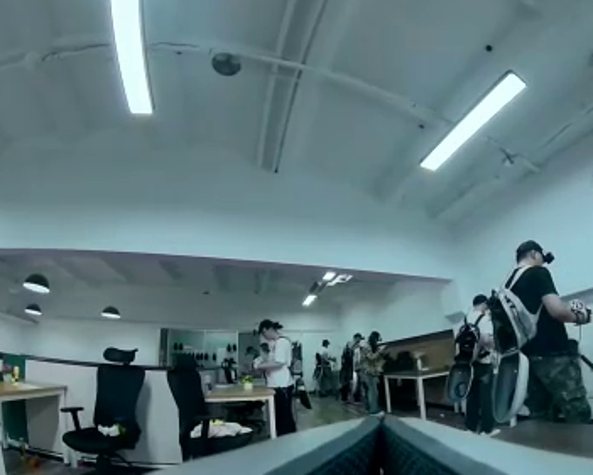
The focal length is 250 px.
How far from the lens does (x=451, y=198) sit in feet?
10.65

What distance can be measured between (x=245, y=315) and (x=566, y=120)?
6.05 m

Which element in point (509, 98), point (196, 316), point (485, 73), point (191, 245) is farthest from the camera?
point (196, 316)

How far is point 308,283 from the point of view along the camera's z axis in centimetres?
536.5

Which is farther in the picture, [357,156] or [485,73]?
[357,156]

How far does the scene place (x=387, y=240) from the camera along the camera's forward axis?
130.24 inches

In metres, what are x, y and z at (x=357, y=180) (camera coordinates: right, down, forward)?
(0.812, -0.820, 3.550)

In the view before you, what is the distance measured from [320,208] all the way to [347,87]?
1.45 meters

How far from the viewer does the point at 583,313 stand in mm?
865

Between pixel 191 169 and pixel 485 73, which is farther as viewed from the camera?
pixel 191 169

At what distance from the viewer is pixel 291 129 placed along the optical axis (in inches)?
110.41

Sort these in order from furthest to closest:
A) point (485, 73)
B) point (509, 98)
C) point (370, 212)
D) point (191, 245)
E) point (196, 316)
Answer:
point (196, 316) > point (370, 212) > point (191, 245) > point (485, 73) > point (509, 98)

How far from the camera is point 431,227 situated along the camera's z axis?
3.55m

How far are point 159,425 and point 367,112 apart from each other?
11.875 feet

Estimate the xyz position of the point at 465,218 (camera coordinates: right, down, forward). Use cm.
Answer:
(248.6, -38.4, 332.9)

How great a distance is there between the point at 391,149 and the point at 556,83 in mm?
1938

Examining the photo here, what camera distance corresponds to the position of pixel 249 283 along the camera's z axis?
543.0 centimetres

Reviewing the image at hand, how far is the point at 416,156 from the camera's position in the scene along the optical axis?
294.8 cm

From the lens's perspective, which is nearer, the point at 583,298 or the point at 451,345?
the point at 583,298

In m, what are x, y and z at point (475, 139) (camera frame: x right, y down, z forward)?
(1.911, -1.226, 2.419)

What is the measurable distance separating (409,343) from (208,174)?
4513 millimetres

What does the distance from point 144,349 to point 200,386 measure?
13.748 feet

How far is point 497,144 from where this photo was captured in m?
2.08
